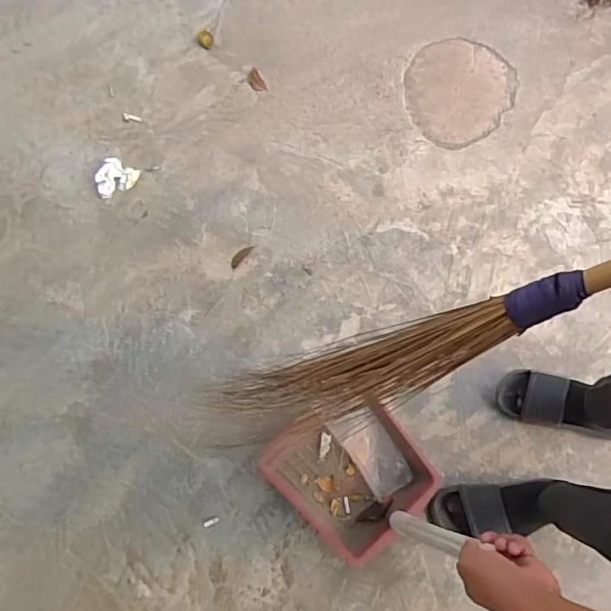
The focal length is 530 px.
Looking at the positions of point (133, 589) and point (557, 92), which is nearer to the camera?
point (133, 589)

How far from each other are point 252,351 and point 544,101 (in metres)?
0.99

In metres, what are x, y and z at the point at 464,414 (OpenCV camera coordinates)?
(0.333, 0.229, 1.102)

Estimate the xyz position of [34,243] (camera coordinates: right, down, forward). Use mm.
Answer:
(-641, -147, 1243)

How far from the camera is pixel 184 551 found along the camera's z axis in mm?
1036

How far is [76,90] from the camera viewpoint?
54.79 inches

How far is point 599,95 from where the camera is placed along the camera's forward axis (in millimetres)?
1338

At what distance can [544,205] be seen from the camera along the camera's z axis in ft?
4.12

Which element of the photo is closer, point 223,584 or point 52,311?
point 223,584

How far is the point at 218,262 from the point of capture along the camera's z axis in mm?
1231

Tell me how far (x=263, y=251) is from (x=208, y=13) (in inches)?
29.70

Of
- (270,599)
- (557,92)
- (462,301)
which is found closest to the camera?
(270,599)

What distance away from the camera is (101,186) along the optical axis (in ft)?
4.22

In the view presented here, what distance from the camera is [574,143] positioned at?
4.291ft

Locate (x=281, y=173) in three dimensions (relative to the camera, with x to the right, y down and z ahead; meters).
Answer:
(-0.059, -0.327, 1.303)

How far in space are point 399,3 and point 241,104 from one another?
547 mm

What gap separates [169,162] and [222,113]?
19.4 centimetres

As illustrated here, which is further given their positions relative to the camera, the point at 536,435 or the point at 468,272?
the point at 468,272

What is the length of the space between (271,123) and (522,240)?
2.250 feet

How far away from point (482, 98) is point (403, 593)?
117.5cm

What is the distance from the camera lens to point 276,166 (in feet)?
4.30

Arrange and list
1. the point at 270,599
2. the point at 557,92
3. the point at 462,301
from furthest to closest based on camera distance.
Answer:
the point at 557,92, the point at 462,301, the point at 270,599

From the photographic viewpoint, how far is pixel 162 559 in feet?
3.38
